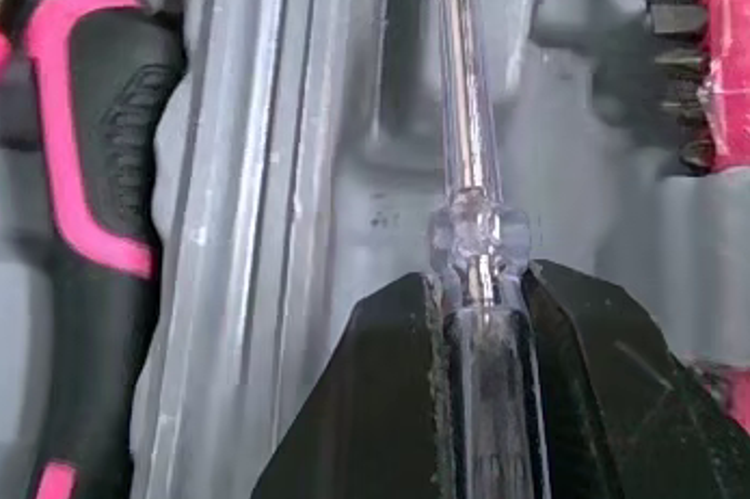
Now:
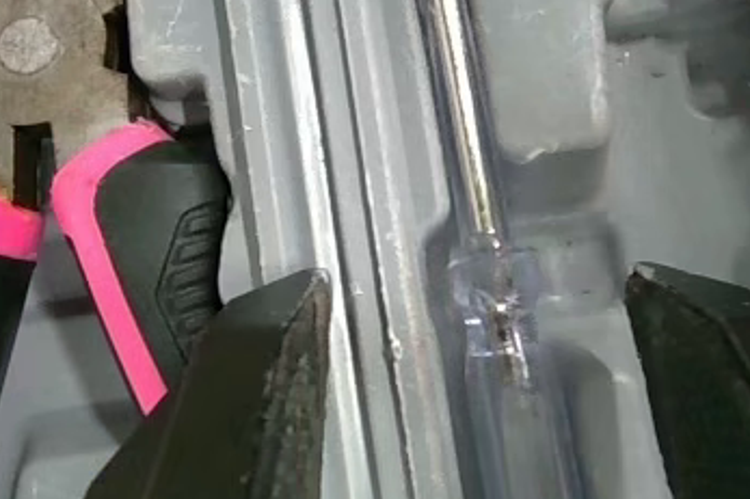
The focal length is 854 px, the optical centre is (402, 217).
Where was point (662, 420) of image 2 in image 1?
on the gripper
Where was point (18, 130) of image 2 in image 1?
out of view
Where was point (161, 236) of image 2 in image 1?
[117, 78]
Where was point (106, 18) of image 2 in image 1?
out of view
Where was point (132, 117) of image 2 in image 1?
out of view
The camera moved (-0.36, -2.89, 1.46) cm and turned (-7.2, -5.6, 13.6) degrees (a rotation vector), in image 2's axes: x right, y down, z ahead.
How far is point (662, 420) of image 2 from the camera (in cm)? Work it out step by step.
Match in image 1: it moves with the camera, so can't triangulate
Depth by eye ≈ 9.2 cm
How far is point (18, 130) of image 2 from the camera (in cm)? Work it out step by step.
Match in image 1: out of view, so can't triangulate
Depth by eye ≈ 11.3 cm
